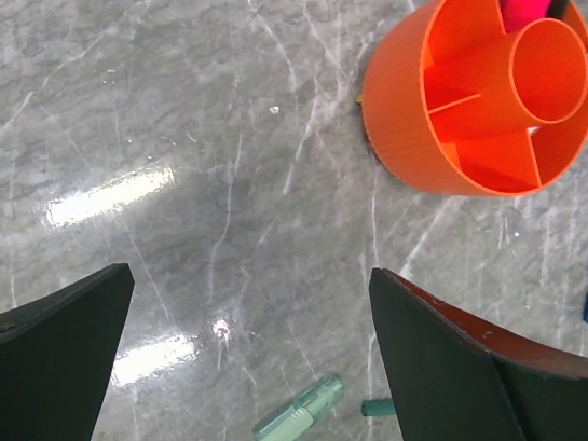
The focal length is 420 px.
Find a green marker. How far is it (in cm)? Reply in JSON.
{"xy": [297, 415], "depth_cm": 34.0}
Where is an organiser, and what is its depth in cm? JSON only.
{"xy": [483, 94], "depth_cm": 26.5}
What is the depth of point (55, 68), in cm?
29.7
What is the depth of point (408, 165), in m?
0.302
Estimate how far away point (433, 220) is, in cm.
37.2
